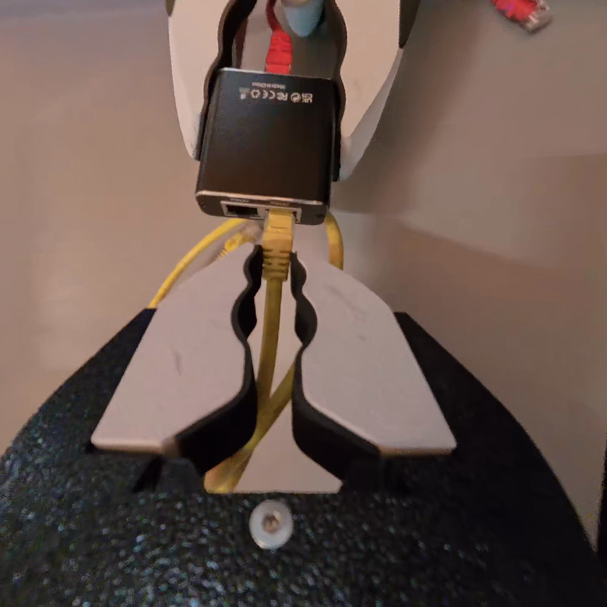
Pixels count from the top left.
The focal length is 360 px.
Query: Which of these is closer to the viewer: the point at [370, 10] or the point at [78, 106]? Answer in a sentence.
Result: The nearer one is the point at [370, 10].
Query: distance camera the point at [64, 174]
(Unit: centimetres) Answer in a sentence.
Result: That's 29.5 cm.
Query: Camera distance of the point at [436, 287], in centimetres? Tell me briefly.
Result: Roughly 23.3 cm from the viewpoint.
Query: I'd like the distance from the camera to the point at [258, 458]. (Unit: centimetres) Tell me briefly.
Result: Maybe 27.1 cm.
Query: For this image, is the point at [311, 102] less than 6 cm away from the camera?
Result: no
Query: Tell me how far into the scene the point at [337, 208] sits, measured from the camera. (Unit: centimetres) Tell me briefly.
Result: Looks like 24.3 cm.
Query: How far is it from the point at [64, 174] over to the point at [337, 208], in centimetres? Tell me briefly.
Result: About 24.8 cm apart.
